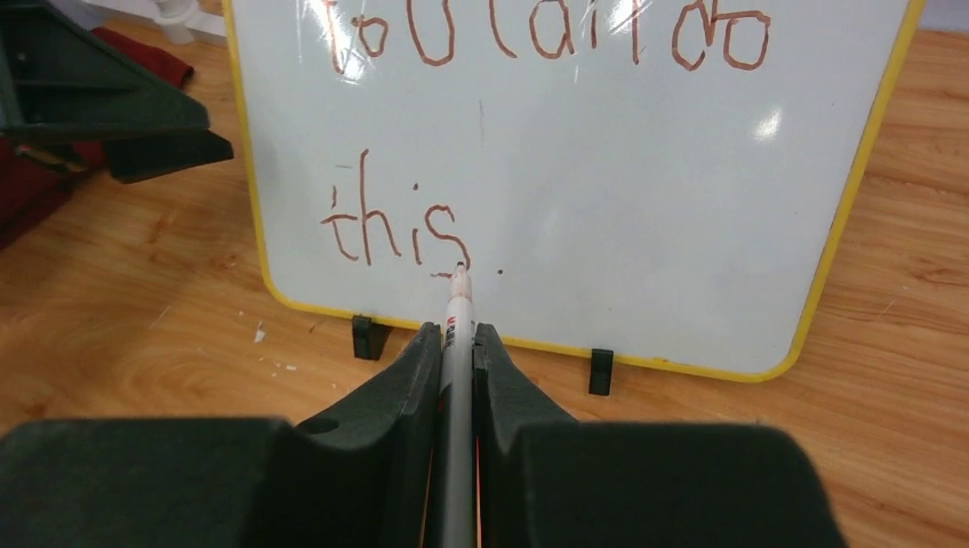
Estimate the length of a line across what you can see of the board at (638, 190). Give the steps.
Actual size ≈ 34.7 cm
Edges: (250, 190), (856, 190)
Size in pixels = 856 - 250 = 606 px
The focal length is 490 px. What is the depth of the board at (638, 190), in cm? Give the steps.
Distance from the camera = focal length * actual size / size in pixels = 490 * 34.7 / 606 = 28.1 cm
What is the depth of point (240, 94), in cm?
29.9
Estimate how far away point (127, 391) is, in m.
0.365
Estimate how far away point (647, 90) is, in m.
0.245
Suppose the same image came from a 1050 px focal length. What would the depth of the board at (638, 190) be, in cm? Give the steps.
Distance from the camera = focal length * actual size / size in pixels = 1050 * 34.7 / 606 = 60.1 cm
